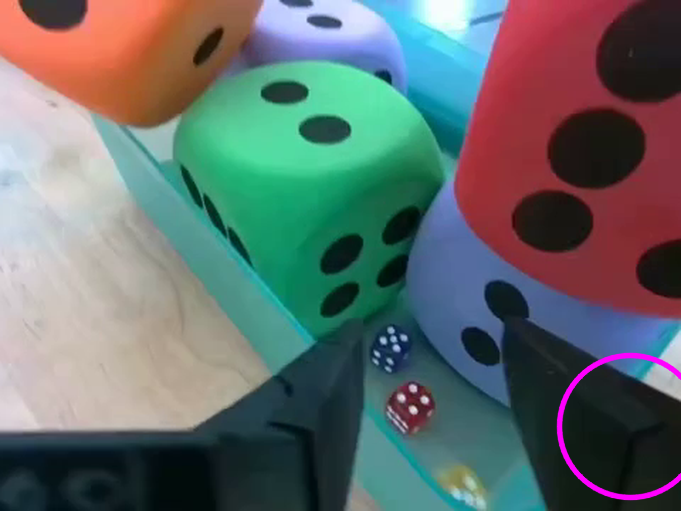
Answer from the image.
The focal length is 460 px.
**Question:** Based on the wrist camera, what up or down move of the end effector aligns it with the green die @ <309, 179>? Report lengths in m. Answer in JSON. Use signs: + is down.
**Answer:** {"down_m": -0.029}

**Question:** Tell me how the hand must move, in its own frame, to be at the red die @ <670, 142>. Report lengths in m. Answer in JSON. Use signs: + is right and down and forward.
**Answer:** {"right_m": 0.041, "down_m": -0.046, "forward_m": -0.011}

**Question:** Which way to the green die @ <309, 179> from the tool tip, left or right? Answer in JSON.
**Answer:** {"result": "left"}

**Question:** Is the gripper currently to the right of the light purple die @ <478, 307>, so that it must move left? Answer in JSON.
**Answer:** {"result": false}

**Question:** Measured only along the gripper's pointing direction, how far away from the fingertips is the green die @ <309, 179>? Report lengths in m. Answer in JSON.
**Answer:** {"result_m": 0.039}

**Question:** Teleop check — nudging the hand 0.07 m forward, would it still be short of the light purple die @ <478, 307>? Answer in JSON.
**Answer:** {"result": false}

